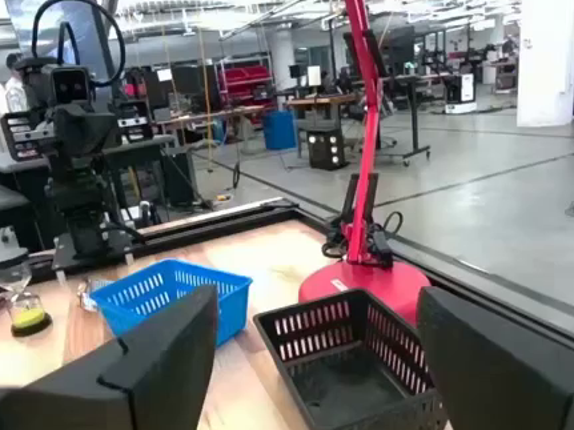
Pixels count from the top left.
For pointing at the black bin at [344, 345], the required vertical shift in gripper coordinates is down.
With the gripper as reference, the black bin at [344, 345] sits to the right.
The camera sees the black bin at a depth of 417 millimetres.
